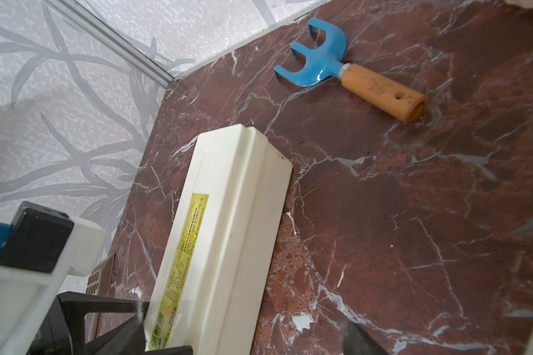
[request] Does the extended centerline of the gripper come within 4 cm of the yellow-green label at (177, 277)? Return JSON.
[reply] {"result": false}
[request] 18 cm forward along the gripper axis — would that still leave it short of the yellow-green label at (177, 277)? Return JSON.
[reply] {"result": false}
